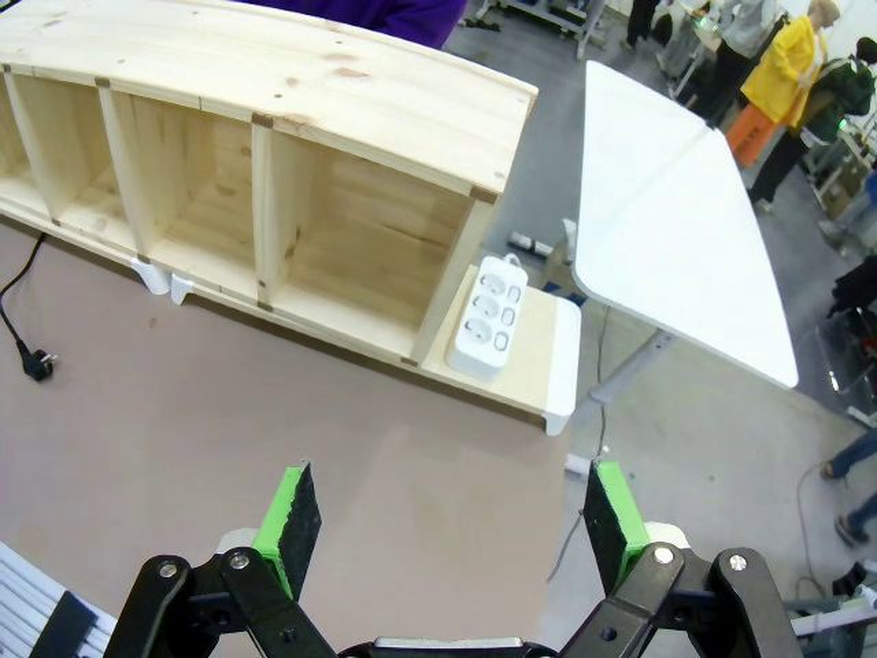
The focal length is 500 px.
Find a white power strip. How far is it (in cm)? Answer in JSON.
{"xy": [488, 322], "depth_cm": 63.3}
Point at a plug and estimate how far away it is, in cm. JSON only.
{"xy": [37, 366], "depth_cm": 48.6}
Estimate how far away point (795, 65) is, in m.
2.500
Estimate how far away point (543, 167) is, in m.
2.844
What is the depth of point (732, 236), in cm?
115.8
